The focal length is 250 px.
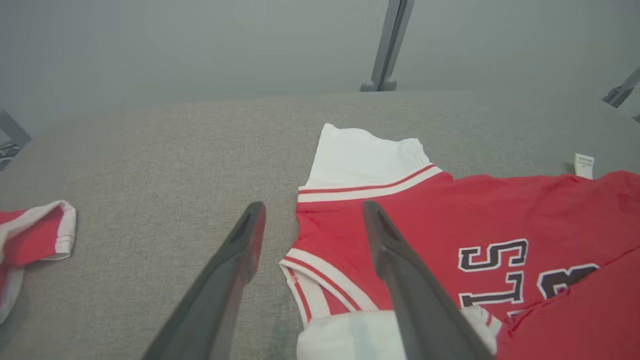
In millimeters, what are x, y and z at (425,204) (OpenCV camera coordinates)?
(103, 12, 235)

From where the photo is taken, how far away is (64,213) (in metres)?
0.21

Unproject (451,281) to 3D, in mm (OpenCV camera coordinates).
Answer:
(108, 73, 196)

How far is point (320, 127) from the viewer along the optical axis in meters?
0.32

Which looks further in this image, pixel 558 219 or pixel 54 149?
pixel 54 149

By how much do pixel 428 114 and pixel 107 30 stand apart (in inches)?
24.39

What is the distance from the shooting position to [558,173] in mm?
296

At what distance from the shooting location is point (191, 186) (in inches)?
9.57

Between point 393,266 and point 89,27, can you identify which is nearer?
point 393,266

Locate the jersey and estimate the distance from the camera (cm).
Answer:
(450,220), 22.6 cm

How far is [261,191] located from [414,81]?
0.65m

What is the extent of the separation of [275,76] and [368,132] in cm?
40.7

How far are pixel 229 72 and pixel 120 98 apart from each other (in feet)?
0.87

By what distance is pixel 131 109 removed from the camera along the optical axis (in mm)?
334

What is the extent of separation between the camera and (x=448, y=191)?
245 mm

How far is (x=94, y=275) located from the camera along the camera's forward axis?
186 mm

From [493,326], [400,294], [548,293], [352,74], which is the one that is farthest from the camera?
[352,74]

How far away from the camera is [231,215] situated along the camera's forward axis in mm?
225
